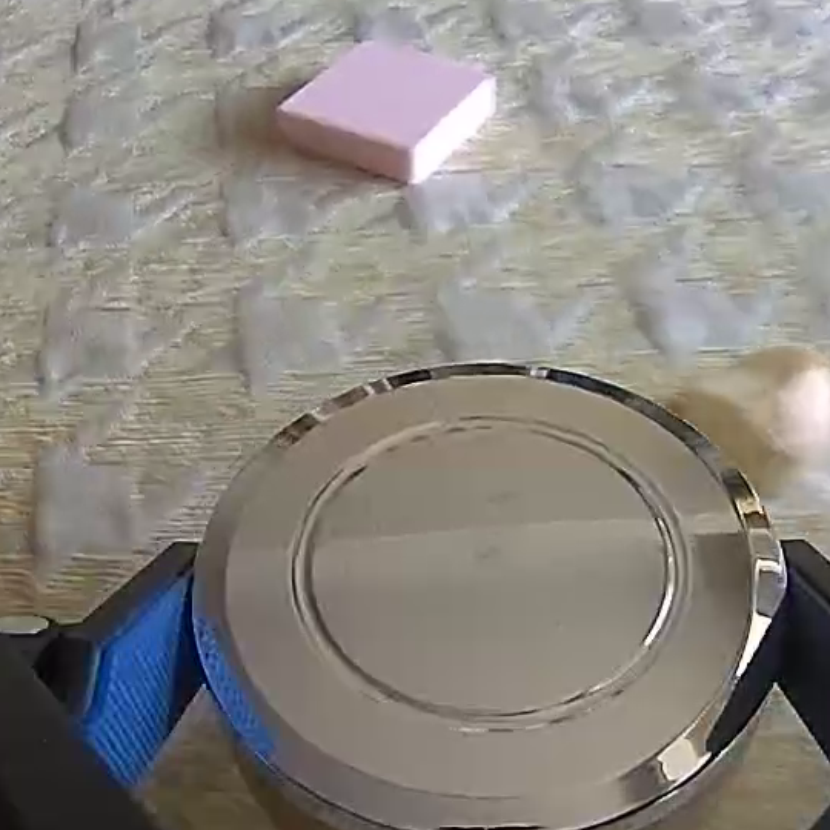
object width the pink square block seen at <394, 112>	5cm.
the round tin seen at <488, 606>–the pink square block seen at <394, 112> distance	18cm.
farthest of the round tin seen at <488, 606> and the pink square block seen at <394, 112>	The pink square block.
